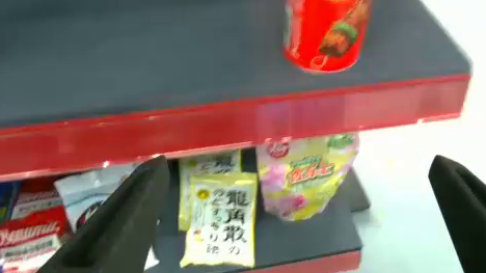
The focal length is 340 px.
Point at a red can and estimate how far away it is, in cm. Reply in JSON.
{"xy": [324, 34], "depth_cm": 25.9}
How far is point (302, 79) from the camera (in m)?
0.282
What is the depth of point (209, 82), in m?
0.278
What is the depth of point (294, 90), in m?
0.277
